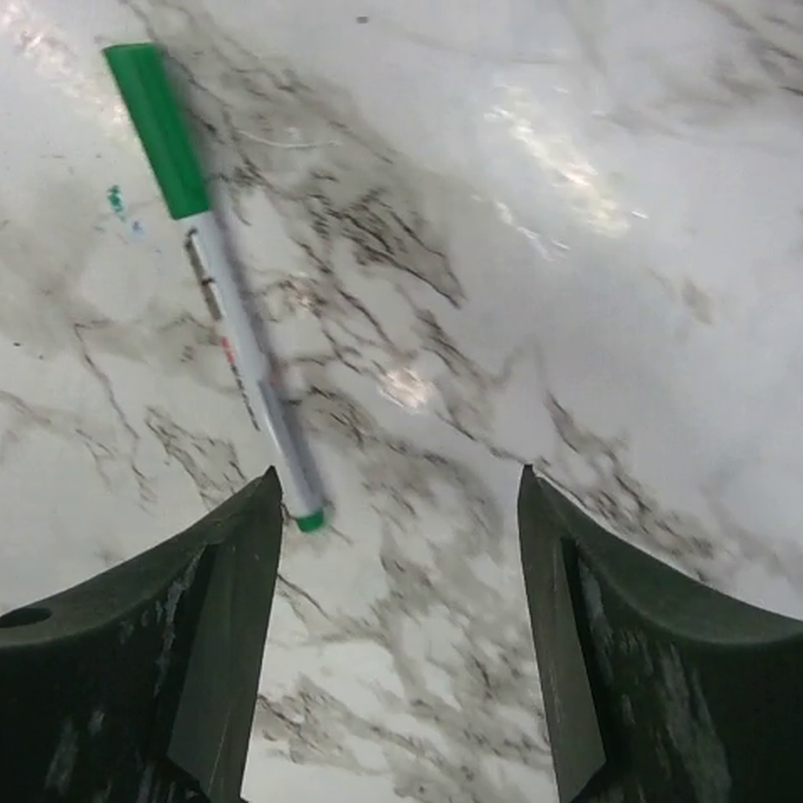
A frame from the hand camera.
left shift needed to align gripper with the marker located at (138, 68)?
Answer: yep
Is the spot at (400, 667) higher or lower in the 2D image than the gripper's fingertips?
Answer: In the 2D image, the spot at (400, 667) appears lower than the gripper's fingertips.
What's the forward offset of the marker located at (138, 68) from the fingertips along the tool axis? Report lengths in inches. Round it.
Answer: The marker located at (138, 68): 3 inches.
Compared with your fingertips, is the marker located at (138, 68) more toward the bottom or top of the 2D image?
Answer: The marker located at (138, 68) is nearer the top of the 2D image than the fingertips.
